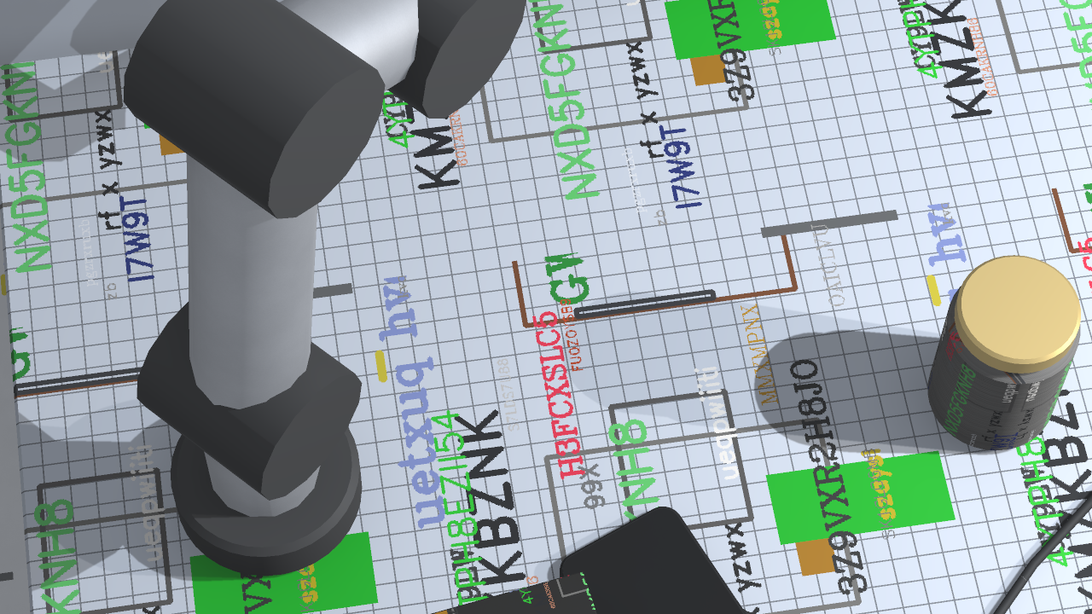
**The jar at <1004, 352> is how far from the camera in m? Round it.**
The depth is 1.5m.

**Please compute the straight-line distance between point <181, 283> and point <970, 333>. Report lengths in m. Round it.**
approx 0.5m

**Quick one: depth of point <970, 333> in m? Round it.**
It's 1.5m away.

**When you look at this photo, can you tell me which of the two, point <224, 72> or point <124, 46>, is positioned farther away from the camera that took it?**
Point <124, 46>, by depth.

**What's the camera depth reading for point <739, 293> in m? Round it.**
About 1.6m from the camera.

**Work out how far point <509, 611> is from the camera's viewpoint. Report lengths in m. Round it.**
The depth is 1.5m.

